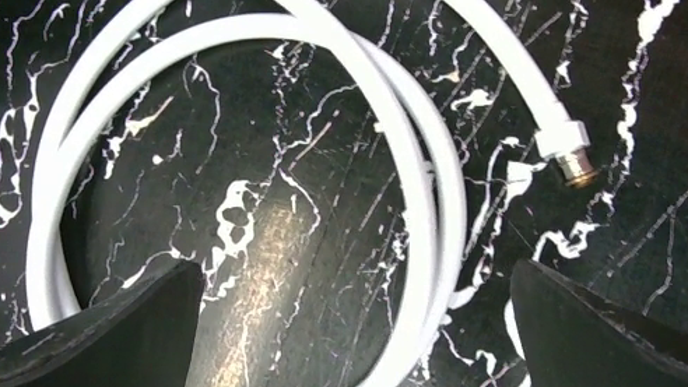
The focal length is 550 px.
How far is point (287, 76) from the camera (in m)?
0.320
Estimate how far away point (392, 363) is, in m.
0.262
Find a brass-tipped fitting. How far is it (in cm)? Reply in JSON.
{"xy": [579, 171], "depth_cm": 27.3}
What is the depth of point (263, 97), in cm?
32.1
